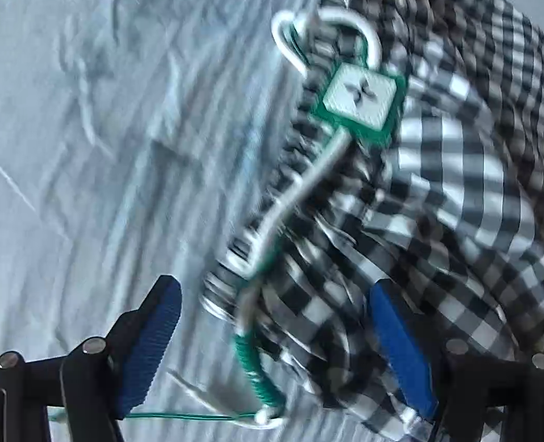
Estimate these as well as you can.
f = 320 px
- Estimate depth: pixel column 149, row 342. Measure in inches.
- 3.3 in
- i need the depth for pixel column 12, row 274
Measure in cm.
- 13.1 cm
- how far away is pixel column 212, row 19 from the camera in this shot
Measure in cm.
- 16.8 cm
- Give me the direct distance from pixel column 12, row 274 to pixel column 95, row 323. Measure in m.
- 0.057 m
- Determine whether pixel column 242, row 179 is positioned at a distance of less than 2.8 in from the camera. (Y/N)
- N
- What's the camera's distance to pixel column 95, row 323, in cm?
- 13.7 cm
